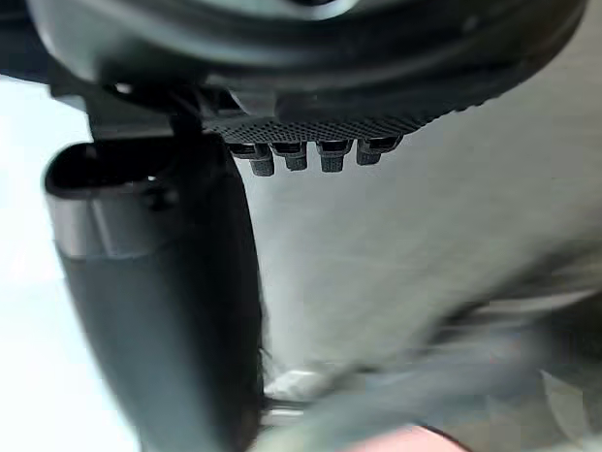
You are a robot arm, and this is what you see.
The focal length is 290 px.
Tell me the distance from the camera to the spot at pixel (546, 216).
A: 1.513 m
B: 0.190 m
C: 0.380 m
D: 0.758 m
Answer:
B
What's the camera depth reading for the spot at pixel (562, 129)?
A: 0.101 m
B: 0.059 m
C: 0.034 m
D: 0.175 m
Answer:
D
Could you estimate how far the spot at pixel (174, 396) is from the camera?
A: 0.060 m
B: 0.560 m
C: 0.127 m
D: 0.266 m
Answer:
A
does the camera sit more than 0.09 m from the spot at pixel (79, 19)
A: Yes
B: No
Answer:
B
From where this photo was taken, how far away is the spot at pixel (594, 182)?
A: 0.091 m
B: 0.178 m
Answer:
B
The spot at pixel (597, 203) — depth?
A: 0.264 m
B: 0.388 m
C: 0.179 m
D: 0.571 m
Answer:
C
